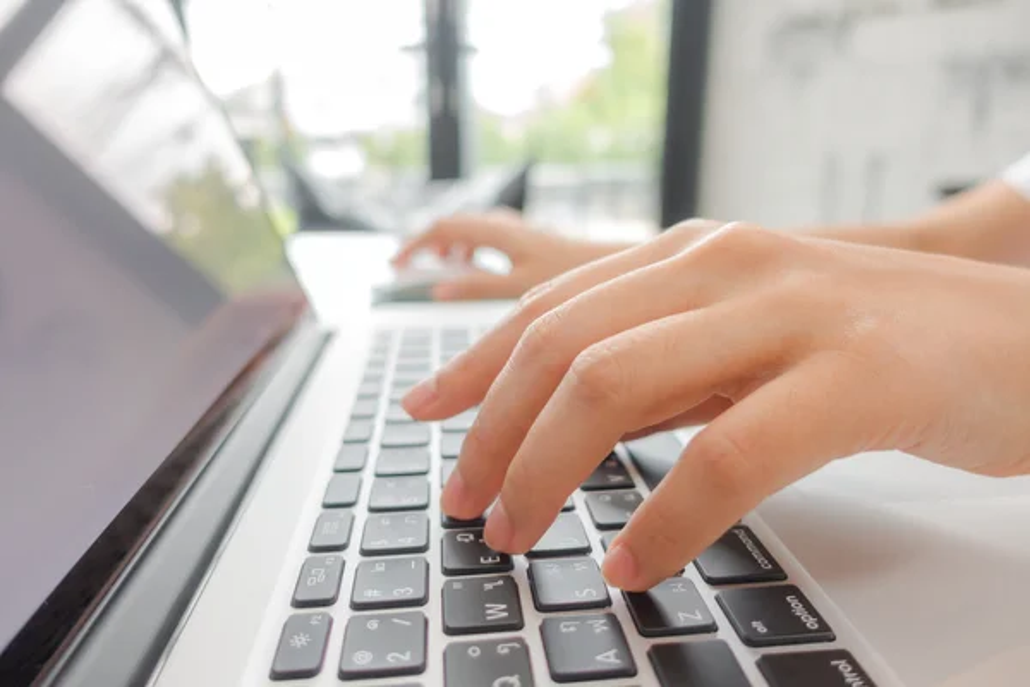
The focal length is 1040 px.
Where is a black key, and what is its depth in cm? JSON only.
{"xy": [773, 615], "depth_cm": 17.0}
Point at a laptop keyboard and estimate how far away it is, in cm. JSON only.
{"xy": [517, 586], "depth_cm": 18.0}
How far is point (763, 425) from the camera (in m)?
0.180
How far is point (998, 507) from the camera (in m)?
0.209
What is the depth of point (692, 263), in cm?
21.3
